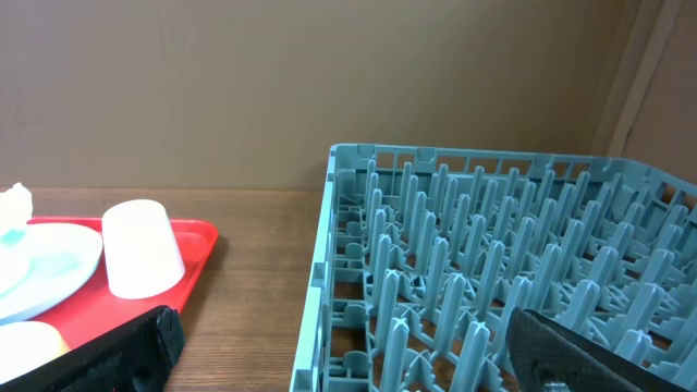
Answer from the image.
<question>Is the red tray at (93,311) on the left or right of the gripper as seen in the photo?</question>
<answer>left</answer>
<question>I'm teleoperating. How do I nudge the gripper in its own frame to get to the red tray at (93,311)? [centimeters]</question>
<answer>left 24.7 centimeters, down 17.5 centimeters, forward 19.0 centimeters</answer>
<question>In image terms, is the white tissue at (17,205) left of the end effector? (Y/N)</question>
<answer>Y</answer>
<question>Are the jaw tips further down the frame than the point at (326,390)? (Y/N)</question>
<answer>N</answer>
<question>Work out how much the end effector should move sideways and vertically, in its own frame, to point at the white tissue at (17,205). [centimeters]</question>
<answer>left 34.9 centimeters, down 9.3 centimeters</answer>
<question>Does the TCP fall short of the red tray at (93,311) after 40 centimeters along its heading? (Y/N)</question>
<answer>N</answer>
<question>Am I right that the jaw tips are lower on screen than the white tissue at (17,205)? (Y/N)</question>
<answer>Y</answer>
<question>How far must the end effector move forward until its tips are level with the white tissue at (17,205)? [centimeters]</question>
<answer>25.9 centimeters</answer>
